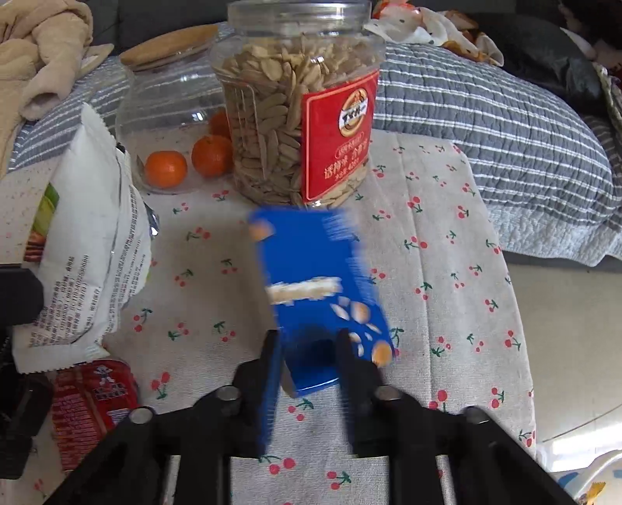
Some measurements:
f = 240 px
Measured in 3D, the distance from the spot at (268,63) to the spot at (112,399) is 19 centimetres.
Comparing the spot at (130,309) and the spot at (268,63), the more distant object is the spot at (130,309).
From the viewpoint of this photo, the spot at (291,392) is 13 centimetres away.
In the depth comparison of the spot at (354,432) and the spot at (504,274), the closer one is the spot at (354,432).
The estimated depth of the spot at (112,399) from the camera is 10 centimetres.
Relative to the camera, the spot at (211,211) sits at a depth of 21 centimetres.
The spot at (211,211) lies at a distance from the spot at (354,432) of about 19 centimetres.
